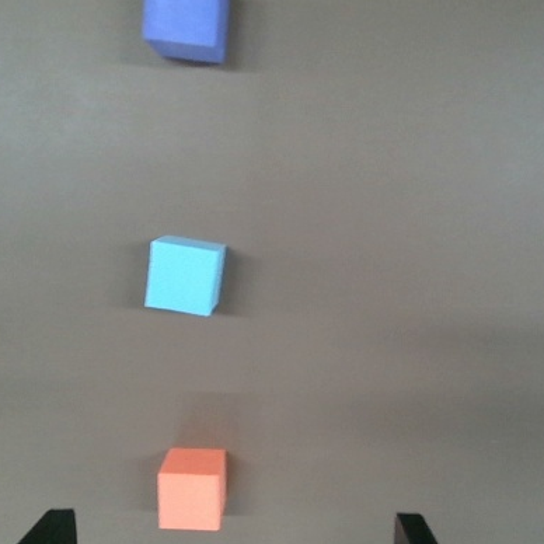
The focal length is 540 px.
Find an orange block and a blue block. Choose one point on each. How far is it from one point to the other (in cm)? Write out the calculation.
Orange block: at (192, 488), depth ~ 54.3 cm
Blue block: at (185, 275), depth ~ 48.7 cm
Gap in the image plane ~ 20.8 cm
Depth gap = 54.3 - 48.7 = 5.6 cm
Total distance = sqrt(gap in the image plane**2 + depth gap**2) = sqrt(20.8**2 + 5.6**2) = 21.5 cm
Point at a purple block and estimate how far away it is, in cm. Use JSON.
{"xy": [185, 23], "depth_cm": 43.9}
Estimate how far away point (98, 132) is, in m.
0.52
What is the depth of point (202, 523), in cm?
55.1
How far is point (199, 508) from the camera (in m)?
0.55
